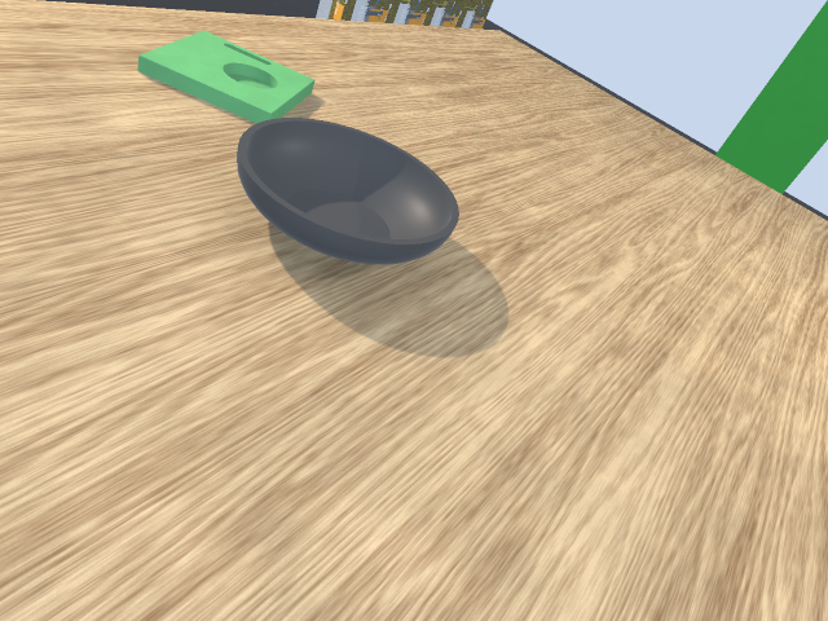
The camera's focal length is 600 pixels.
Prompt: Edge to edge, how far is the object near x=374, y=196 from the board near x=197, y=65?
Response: 6.2 cm

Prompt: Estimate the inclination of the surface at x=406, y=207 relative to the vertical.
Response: 54 degrees

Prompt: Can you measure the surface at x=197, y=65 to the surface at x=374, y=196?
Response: 19.9 cm

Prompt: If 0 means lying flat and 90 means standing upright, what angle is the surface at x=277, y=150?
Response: 53 degrees

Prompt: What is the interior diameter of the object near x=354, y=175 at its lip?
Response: 13.9 cm

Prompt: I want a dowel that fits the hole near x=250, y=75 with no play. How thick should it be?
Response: 4.7 cm

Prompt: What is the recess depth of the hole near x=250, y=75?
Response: 1.0 cm

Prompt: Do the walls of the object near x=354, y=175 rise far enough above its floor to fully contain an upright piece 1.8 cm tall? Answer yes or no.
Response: yes

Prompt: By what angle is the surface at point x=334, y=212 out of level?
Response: 0 degrees

